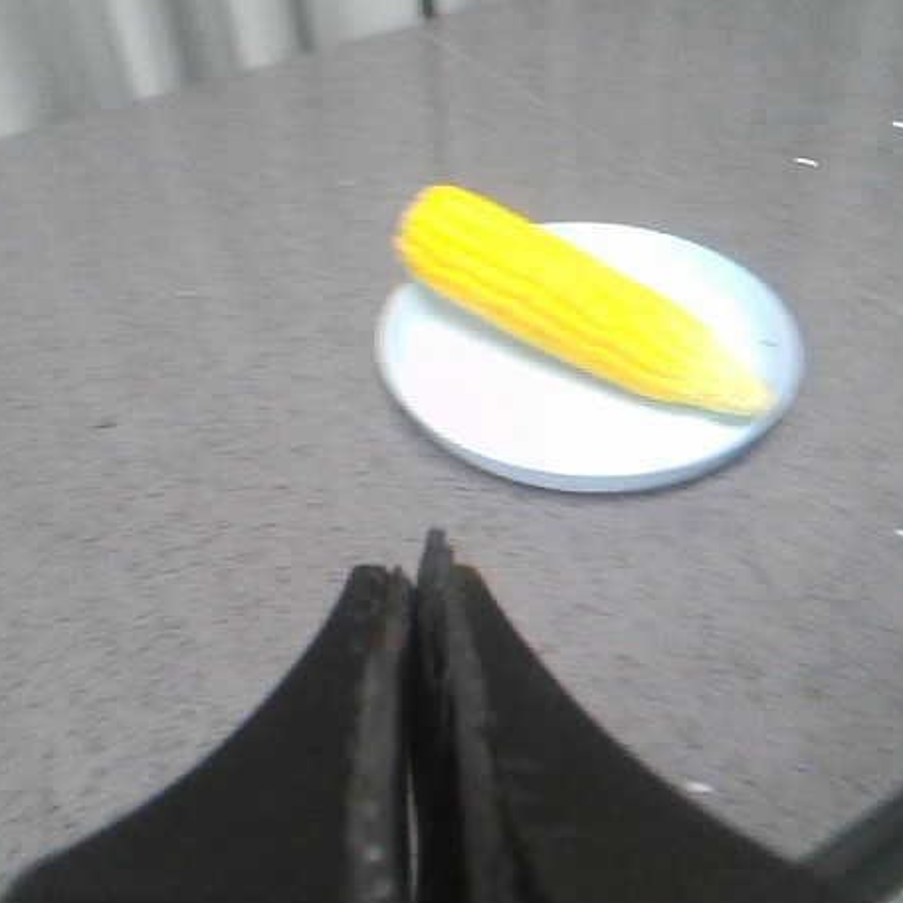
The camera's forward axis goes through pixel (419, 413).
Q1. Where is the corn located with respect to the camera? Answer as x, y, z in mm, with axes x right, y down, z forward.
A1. (37, -65, 431)

